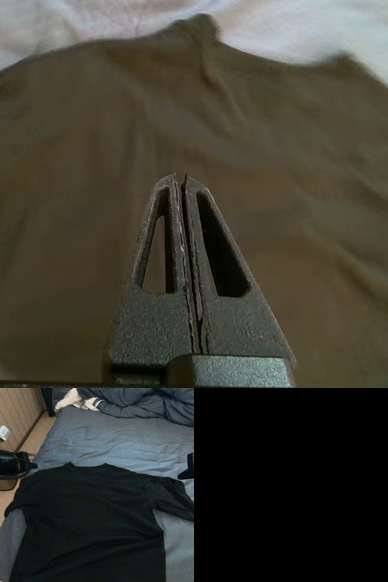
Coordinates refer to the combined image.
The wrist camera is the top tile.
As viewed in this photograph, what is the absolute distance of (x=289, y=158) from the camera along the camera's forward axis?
0.31 meters

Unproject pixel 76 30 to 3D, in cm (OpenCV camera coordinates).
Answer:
(-7.7, -10.6, 22.0)

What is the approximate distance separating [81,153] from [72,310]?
9.6cm

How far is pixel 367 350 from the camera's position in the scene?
352 mm

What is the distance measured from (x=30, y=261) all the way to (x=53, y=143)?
73 millimetres

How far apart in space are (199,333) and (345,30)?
0.38 m

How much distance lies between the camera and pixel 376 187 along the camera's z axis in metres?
0.37

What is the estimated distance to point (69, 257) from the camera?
0.674 ft

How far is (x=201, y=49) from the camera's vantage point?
26.2cm

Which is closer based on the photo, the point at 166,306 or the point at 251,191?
the point at 166,306

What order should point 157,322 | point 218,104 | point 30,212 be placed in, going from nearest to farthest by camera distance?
point 157,322 < point 30,212 < point 218,104

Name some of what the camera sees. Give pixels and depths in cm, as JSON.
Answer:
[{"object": "garment", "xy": [46, 204], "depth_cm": 20.0}]

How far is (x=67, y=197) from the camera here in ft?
0.68

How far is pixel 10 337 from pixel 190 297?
157 millimetres

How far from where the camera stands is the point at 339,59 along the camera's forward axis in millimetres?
345

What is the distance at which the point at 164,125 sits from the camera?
0.805 ft

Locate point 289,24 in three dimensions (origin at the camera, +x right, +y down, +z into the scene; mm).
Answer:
(84, -152, 325)
